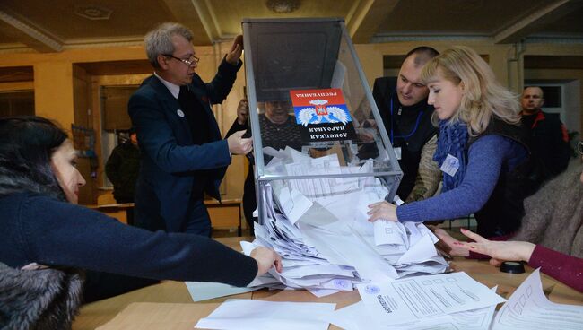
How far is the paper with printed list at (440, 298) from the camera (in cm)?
73.1
